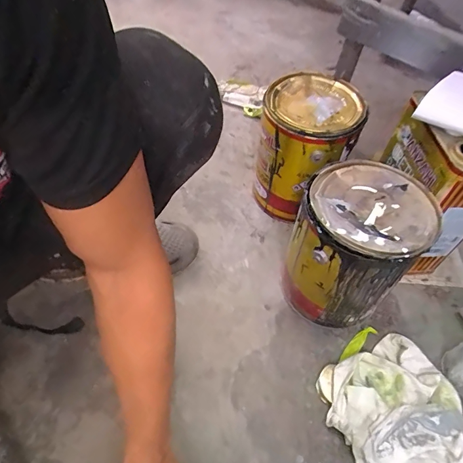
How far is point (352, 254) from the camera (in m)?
0.454
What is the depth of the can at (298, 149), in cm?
64.3
